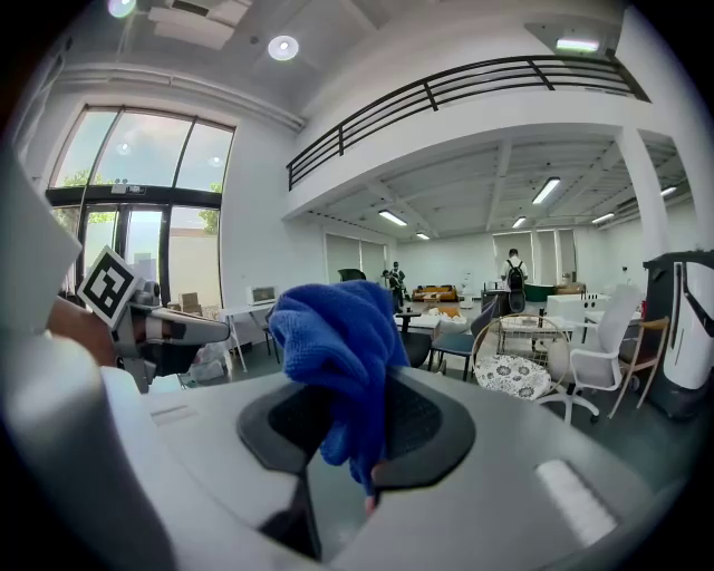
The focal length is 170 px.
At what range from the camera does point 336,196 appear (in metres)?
3.020

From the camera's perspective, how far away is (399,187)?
2.761m

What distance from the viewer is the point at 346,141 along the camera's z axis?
2.205m

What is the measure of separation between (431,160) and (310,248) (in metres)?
2.944

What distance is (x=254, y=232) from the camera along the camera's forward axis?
9.100 feet

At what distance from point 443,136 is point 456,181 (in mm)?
1411

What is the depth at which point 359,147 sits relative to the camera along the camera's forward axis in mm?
1877

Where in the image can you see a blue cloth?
[331,331]

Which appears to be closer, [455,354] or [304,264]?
[455,354]

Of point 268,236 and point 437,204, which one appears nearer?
point 268,236

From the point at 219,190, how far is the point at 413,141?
331.8cm

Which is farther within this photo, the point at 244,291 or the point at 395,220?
the point at 395,220

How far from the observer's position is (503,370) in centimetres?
68.3

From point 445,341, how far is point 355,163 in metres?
2.314

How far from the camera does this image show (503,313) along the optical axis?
300.0 cm

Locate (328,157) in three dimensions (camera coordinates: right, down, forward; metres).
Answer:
(-0.535, -2.097, 2.420)

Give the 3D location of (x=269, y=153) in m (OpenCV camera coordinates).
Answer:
(-1.940, -2.763, 2.808)

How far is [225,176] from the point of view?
2255 mm
